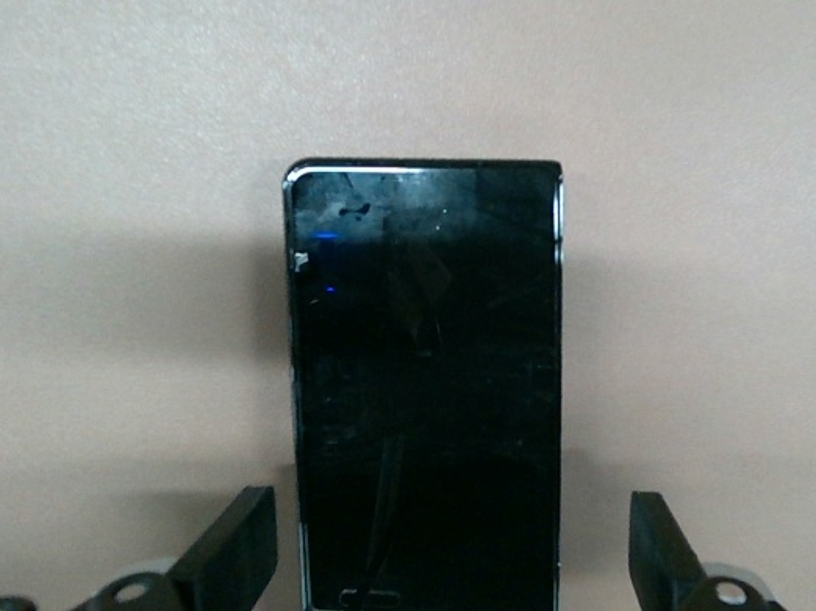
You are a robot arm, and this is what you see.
Query: Please report the left/right offset of the long thin black phone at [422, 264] from the gripper. Answer in mm.
Result: left by 6
Query: Looking through the gripper camera, what's the vertical distance between the gripper's aim line and the long thin black phone? Answer in mm.
Result: up by 67
